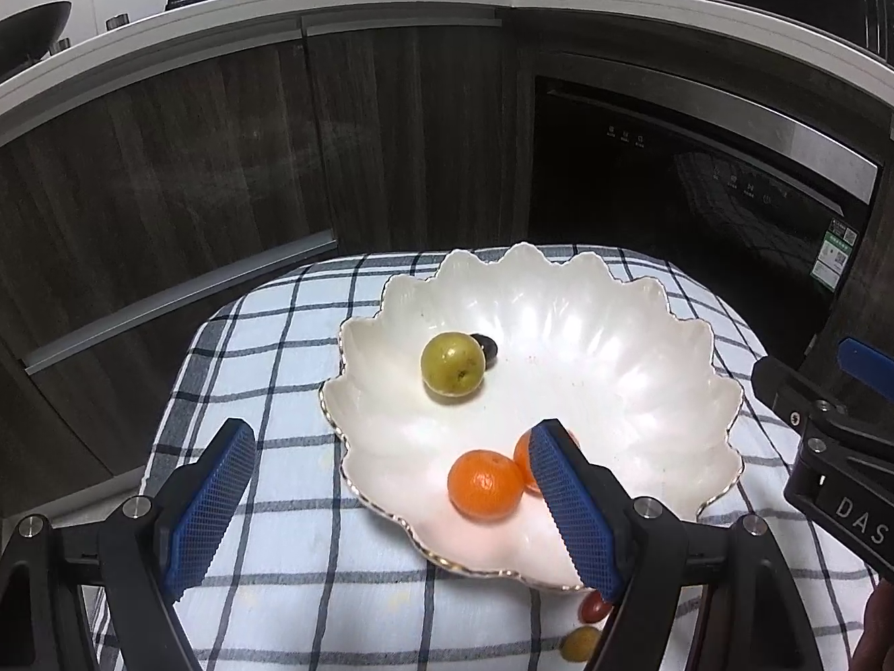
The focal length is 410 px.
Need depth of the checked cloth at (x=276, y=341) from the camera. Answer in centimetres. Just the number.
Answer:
38.1
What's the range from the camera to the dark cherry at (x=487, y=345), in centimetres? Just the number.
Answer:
32.4
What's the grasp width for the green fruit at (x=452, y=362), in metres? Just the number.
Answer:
0.047
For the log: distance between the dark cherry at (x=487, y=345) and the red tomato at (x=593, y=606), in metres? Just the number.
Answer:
0.211
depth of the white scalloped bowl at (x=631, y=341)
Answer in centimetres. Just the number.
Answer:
30.7
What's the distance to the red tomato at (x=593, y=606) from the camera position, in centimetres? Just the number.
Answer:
16.9
